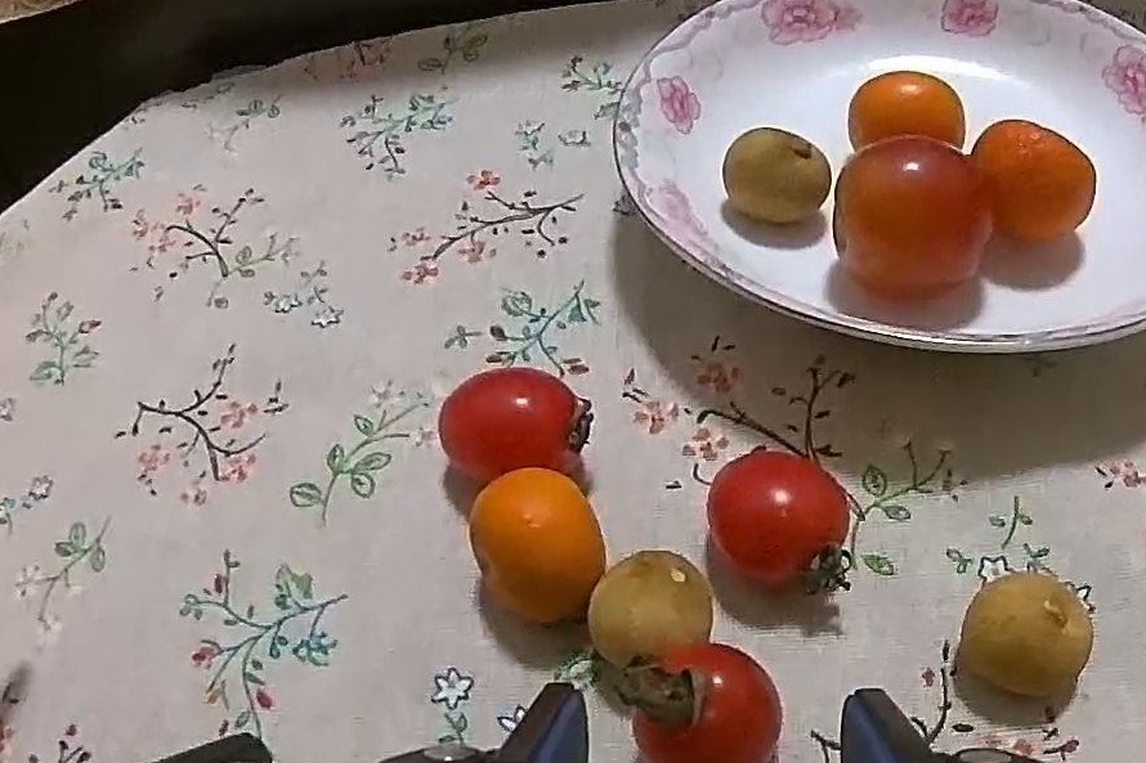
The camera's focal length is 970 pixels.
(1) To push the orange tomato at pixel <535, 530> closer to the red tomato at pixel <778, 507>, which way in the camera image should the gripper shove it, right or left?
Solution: right
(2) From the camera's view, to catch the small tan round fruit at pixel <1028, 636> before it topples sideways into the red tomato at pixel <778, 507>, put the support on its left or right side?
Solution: left
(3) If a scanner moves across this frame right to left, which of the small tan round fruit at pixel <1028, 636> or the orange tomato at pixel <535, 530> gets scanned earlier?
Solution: the small tan round fruit
